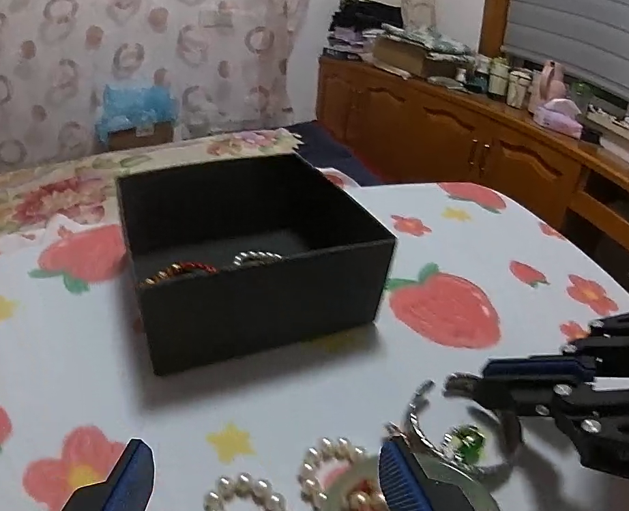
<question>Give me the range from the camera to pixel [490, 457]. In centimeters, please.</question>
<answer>17.1</answer>
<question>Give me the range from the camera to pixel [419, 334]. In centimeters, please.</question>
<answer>23.8</answer>
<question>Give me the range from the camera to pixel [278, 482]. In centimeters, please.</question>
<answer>15.0</answer>
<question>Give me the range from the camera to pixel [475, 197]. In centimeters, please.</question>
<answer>43.3</answer>
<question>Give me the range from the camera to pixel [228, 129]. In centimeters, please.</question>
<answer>209.3</answer>
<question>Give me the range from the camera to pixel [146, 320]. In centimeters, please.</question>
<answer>16.6</answer>
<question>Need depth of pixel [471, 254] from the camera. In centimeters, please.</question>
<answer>32.5</answer>
